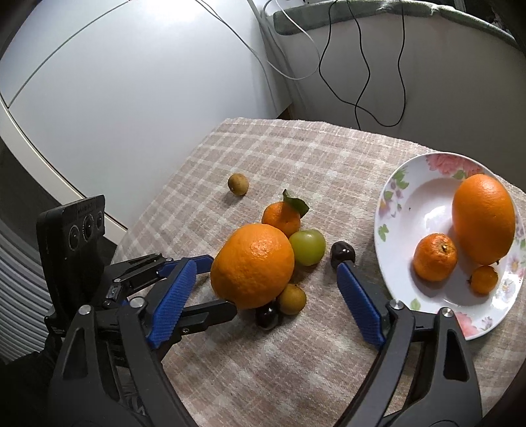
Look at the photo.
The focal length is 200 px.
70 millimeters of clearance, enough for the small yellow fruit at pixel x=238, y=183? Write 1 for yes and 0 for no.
1
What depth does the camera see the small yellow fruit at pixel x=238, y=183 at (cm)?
25.4 centimeters
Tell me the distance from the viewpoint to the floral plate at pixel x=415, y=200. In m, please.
0.154 meters
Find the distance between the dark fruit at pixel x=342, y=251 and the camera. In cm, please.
15.4 centimeters
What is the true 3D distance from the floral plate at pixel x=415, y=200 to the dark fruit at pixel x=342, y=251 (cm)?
9.0 centimeters
